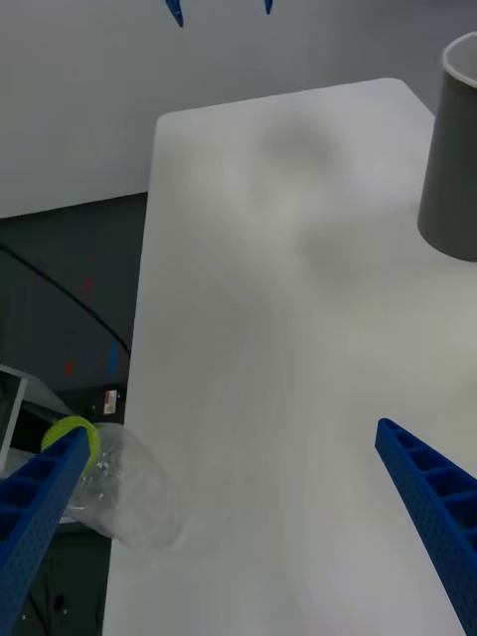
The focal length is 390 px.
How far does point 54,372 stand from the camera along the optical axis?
1.391 m

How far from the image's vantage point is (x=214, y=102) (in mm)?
1739

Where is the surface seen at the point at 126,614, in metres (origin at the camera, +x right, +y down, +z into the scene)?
(-0.094, 0.257, 0.338)

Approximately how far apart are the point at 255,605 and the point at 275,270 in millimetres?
412

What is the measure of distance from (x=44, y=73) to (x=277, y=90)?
3.212 ft

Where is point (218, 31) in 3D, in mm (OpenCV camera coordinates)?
(-64, -1150, 1529)

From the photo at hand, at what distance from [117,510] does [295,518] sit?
191 mm

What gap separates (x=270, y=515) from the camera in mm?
377

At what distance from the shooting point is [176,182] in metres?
0.767

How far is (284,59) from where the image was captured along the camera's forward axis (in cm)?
163.9

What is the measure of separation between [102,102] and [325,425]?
1.767 metres

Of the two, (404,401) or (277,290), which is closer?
(404,401)

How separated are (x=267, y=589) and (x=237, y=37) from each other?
1841 millimetres

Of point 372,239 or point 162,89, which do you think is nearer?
point 372,239

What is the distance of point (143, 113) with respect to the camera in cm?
173.2

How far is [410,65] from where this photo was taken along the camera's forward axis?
68.20 inches

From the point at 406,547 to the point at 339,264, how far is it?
0.369 meters

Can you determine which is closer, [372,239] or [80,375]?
[372,239]

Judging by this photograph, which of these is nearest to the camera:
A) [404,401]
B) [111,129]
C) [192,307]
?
[404,401]

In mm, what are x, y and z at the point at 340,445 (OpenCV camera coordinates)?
(113, 132, 413)

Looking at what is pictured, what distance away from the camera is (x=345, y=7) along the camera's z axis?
1524 mm

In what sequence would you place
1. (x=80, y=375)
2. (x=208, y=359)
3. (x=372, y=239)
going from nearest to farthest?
(x=208, y=359) → (x=372, y=239) → (x=80, y=375)

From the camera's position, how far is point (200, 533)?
0.374 metres
